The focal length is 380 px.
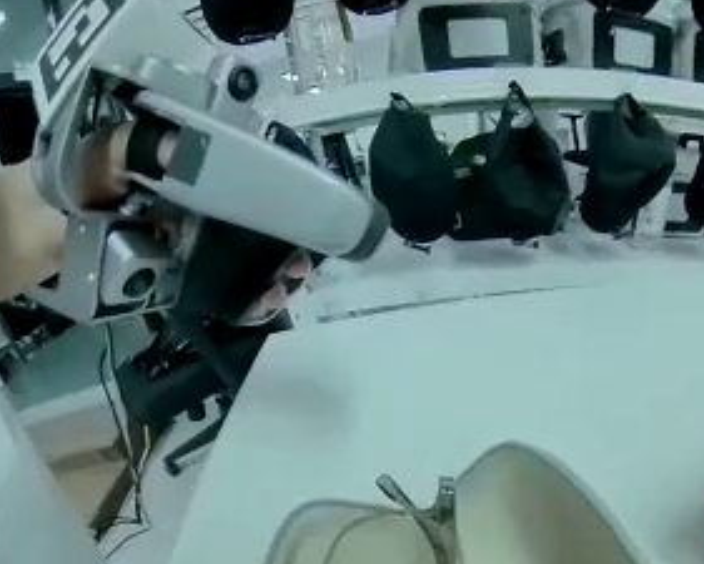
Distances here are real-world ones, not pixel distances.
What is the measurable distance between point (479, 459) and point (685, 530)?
4.70 inches

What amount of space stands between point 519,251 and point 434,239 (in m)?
0.248

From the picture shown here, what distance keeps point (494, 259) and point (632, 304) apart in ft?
1.619

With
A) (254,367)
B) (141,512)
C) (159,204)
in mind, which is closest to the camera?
(159,204)

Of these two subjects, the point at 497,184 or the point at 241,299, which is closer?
the point at 241,299

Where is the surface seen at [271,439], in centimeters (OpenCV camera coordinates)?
(-6.2, 10.9, 26.3)

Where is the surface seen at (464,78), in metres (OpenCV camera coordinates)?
(0.171, -0.356, 0.645)

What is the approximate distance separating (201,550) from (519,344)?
281 mm

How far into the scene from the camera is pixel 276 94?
706mm

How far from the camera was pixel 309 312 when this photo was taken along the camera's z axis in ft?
2.747

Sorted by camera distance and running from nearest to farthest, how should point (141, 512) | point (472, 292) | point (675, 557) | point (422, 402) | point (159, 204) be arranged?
point (675, 557) → point (159, 204) → point (422, 402) → point (472, 292) → point (141, 512)

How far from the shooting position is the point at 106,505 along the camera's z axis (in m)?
1.196

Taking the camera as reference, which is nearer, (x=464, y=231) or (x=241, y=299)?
(x=241, y=299)

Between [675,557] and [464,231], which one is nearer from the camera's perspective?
[675,557]

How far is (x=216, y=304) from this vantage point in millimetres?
205

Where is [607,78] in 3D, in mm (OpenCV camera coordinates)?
(420, -403, 600)

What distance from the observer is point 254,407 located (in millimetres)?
310

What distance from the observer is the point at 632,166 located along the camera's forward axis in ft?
1.861

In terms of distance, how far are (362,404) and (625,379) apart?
0.657ft

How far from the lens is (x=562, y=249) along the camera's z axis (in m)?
0.819

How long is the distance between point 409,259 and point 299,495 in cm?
71.6

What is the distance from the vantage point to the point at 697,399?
0.603 ft

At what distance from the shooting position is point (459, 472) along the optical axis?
0.188 metres
